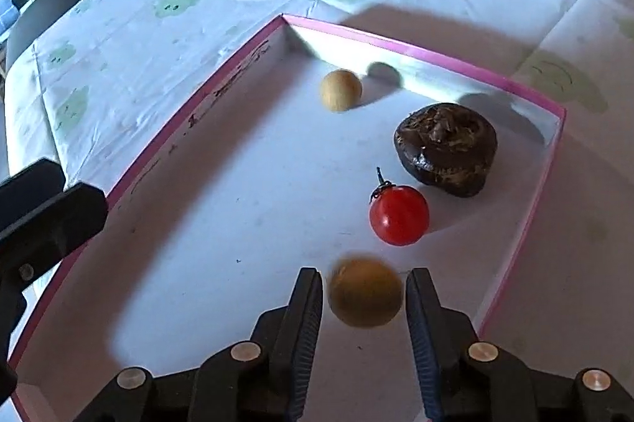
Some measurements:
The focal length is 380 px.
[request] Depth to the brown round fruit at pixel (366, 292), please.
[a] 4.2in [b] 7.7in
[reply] a
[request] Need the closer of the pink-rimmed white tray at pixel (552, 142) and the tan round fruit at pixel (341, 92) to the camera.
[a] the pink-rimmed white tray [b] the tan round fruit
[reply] a
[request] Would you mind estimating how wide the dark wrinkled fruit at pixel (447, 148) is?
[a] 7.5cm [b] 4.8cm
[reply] b
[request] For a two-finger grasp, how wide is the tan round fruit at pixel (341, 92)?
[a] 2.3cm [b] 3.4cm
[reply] a
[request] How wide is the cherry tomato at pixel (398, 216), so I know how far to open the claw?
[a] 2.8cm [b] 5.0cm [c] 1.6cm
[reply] a
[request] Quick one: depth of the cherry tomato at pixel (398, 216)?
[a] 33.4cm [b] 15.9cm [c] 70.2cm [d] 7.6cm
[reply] b
